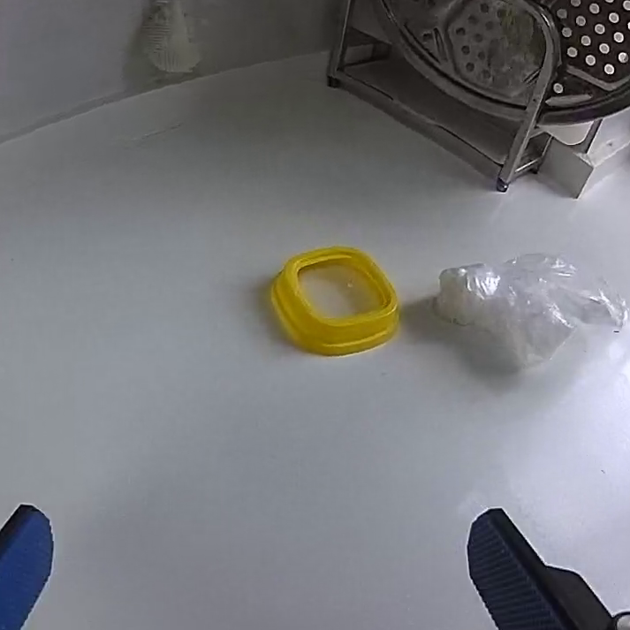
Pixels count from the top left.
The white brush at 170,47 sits 365 mm from the camera.
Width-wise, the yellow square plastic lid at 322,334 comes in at 71 mm.
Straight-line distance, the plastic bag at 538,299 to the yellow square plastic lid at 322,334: 131 mm.
